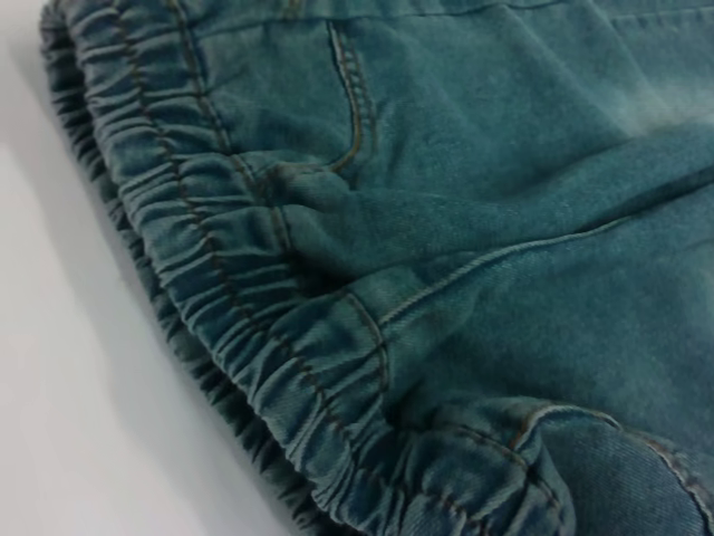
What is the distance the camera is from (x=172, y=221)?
0.667 ft

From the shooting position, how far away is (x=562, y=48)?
330 mm

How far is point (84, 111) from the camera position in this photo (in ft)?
0.72

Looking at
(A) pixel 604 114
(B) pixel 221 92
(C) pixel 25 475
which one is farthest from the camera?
(A) pixel 604 114

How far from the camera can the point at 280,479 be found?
201mm

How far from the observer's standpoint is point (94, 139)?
0.22 m

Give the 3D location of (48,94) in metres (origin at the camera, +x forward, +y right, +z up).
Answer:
(0.232, -0.101, 0.060)

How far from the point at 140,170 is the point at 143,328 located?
0.158 feet

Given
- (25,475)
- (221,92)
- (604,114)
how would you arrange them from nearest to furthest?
(25,475), (221,92), (604,114)

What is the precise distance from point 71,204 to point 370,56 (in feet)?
0.41

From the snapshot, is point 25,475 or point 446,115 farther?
point 446,115

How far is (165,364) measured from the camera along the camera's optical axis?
206mm

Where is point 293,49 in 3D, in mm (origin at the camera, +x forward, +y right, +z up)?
(248, -20, 80)

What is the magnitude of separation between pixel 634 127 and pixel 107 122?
0.24 meters

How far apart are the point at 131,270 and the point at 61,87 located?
0.06 meters

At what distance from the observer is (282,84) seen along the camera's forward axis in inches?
9.53

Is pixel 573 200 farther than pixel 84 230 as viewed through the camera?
Yes

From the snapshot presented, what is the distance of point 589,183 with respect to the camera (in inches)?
11.26

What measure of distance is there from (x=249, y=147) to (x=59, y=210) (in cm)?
6.3

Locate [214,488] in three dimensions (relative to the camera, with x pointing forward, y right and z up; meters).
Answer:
(0.197, -0.039, -0.063)

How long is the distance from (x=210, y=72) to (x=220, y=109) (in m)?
0.01

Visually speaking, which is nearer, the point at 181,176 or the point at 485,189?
the point at 181,176

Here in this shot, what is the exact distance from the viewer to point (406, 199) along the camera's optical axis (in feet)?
0.80
